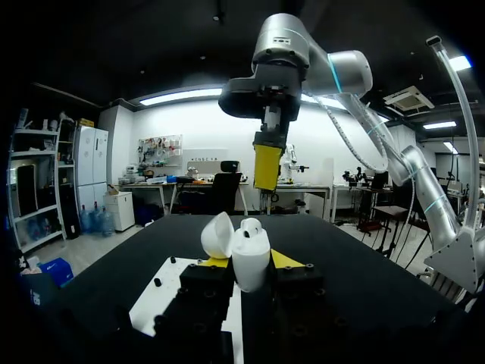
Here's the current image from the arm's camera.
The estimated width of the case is 1 in.
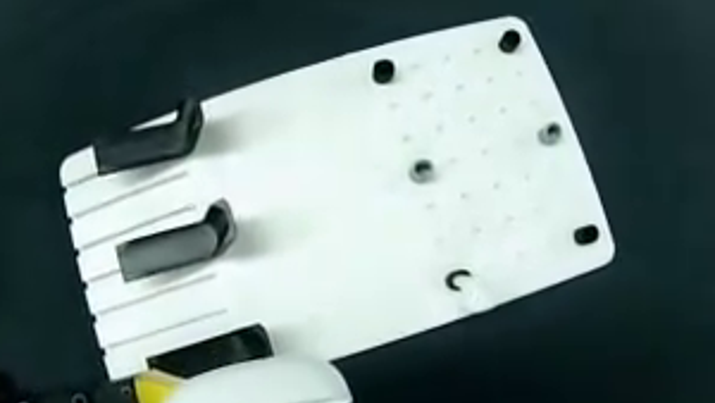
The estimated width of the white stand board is 6 in.
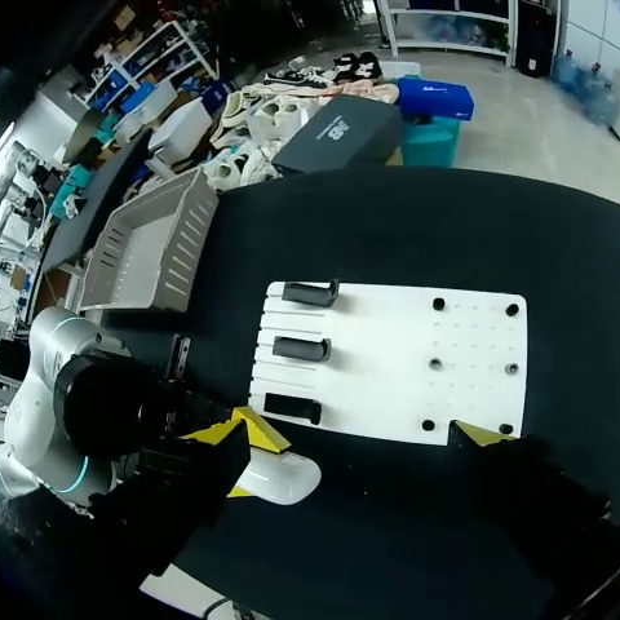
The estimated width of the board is 6 in.
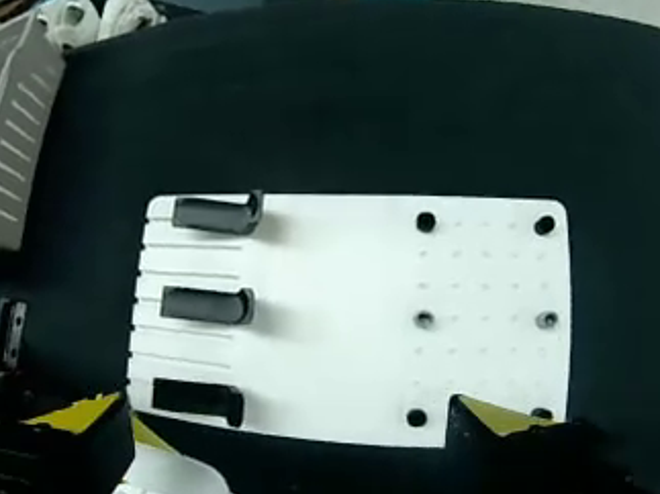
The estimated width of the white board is 6 in.
